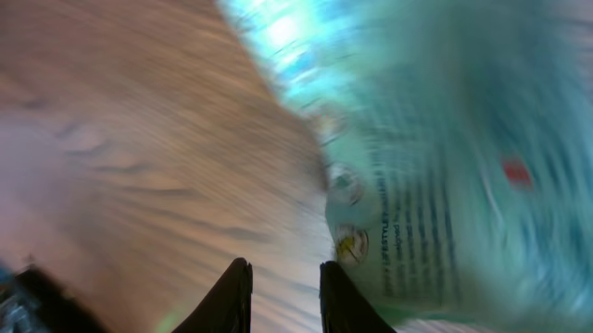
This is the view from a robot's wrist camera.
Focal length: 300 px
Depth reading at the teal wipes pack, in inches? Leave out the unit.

3.5

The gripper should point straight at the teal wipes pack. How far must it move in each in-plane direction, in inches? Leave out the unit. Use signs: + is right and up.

[1.6, 2.2]

